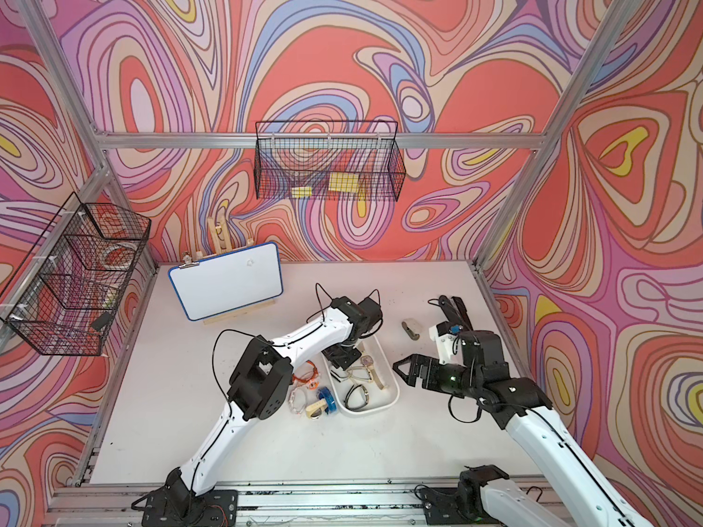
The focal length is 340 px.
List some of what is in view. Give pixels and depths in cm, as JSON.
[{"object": "blue framed whiteboard", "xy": [222, 282], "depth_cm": 91.3}]
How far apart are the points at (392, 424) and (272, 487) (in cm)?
33.0
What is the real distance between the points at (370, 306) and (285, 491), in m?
0.47
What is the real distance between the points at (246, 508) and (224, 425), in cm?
28.1
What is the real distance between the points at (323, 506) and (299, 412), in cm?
21.2
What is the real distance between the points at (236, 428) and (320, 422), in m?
0.33
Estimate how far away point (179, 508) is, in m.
0.64
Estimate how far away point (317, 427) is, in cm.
87.1
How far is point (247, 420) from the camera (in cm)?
60.3
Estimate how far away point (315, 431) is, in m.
0.86
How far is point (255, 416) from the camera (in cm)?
59.8
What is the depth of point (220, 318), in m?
1.04
